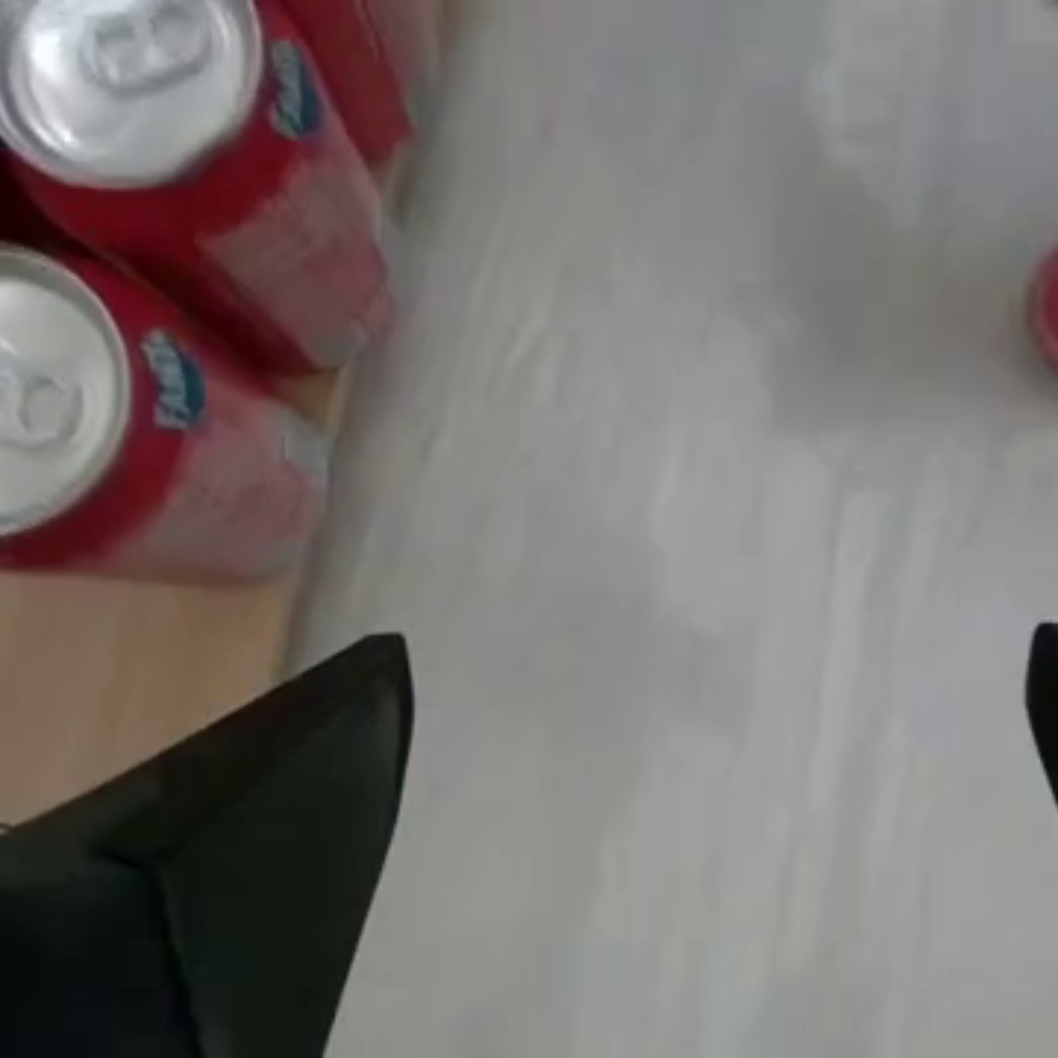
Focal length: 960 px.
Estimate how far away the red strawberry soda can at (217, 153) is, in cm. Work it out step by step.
Real span ≈ 5.7 cm
Edges: (69, 228), (324, 100)
Span in the image = √((324 − 69)² + (228 − 100)²) = 285 px
Depth = focal length × real span / span in the image = 960 × 5.7 / 285 = 19.2 cm
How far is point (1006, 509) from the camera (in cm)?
34.6
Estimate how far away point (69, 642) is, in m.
0.286
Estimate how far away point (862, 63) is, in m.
0.362
